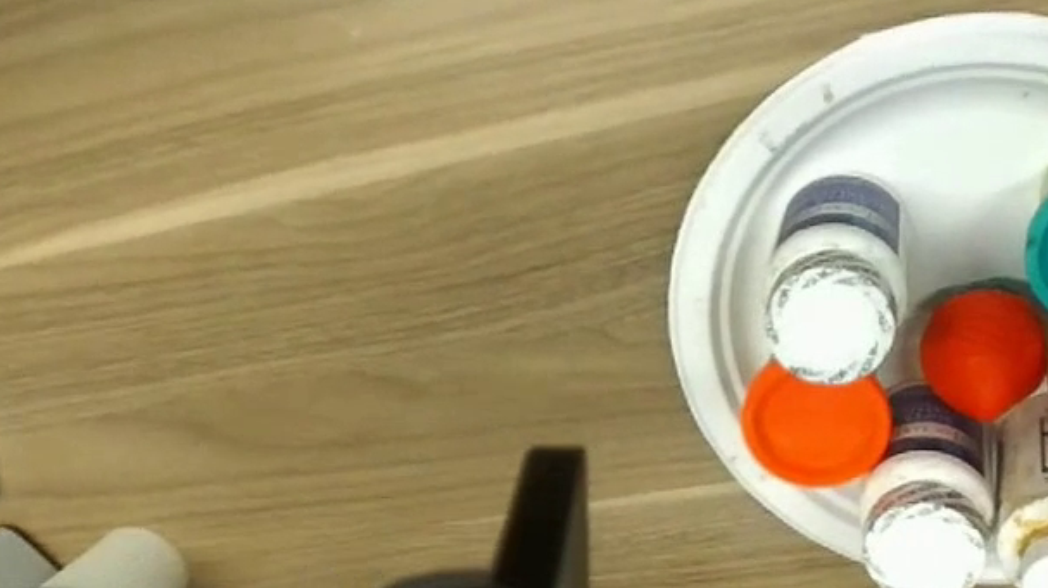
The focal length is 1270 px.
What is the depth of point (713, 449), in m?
0.483
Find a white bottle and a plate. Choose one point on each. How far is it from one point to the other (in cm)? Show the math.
White bottle: at (834, 306), depth ≈ 37.8 cm
Plate: at (957, 99), depth ≈ 42.6 cm
Gap in the image plane ≈ 8.4 cm
Depth gap = 42.6 − 37.8 = 4.8 cm
Straight-line distance = √(gap in the image plane² + depth gap²) = √(8.4² + 4.8²) = 9.7 cm
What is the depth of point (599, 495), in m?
0.525
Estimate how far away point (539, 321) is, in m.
0.496
